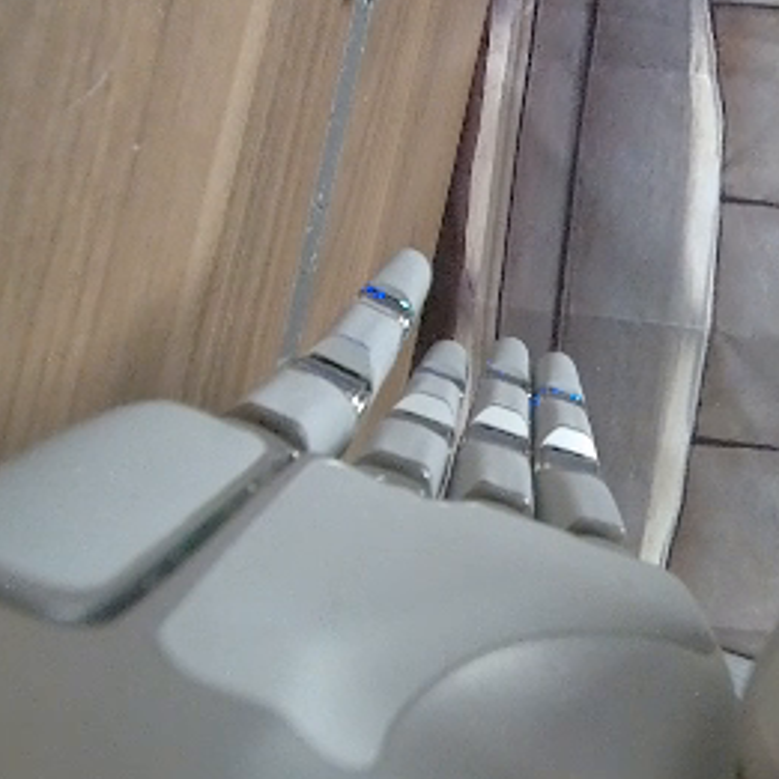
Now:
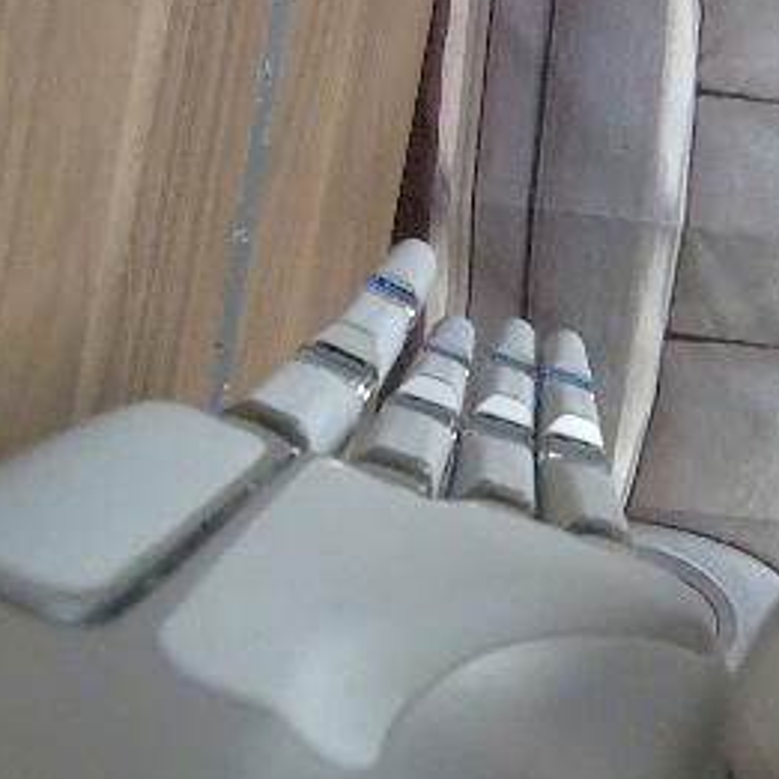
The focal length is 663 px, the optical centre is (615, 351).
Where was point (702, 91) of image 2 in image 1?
[727, 198]
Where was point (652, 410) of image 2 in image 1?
[679, 515]
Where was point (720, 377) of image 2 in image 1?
[749, 483]
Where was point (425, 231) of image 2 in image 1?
[451, 332]
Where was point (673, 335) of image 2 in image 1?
[700, 440]
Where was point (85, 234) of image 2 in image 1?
[140, 387]
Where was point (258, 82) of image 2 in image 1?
[309, 211]
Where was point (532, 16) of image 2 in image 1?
[561, 128]
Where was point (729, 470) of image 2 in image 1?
[759, 580]
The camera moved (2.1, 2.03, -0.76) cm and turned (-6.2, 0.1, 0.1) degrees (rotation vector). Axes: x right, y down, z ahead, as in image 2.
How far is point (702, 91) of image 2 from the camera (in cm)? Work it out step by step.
Same point in image 1: (727, 198)
Lens distortion: small, but non-square pixels can throw off triangulation
Depth ~ 54.1 cm
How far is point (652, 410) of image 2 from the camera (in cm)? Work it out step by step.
Same point in image 1: (679, 515)
Lens distortion: small, but non-square pixels can throw off triangulation
Depth ~ 58.1 cm
